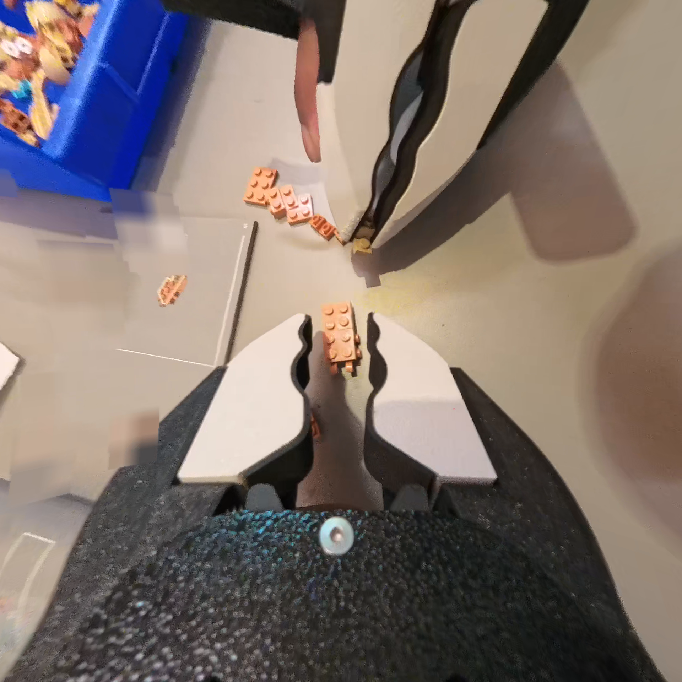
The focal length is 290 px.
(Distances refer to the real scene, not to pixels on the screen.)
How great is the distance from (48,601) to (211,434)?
0.142 metres

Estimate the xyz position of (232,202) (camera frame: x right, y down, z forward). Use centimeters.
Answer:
(-7.1, -9.0, 18.6)

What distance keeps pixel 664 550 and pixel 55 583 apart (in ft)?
0.861

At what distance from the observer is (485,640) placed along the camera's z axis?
3.9cm

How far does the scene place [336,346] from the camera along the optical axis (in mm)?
153

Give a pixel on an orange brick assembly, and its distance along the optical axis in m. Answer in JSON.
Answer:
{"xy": [341, 335], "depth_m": 0.153}

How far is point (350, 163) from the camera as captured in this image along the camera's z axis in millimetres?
106

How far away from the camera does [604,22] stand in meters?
0.157

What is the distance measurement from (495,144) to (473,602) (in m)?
0.199

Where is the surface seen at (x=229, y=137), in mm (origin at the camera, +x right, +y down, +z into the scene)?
(-76, -138, 194)

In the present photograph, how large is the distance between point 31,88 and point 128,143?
13.9 cm

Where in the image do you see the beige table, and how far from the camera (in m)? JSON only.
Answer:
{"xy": [481, 333], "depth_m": 0.146}

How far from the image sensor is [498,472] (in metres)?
0.063

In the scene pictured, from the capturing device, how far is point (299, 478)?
7.6 cm

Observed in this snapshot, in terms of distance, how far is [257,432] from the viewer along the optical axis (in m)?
0.072

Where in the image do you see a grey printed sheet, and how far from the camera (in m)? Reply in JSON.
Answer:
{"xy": [206, 294], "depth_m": 0.176}

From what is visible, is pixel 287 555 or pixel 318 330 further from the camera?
pixel 318 330

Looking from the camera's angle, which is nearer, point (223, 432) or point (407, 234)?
point (223, 432)

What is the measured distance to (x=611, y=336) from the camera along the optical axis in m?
0.134

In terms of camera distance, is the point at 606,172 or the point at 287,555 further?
the point at 606,172
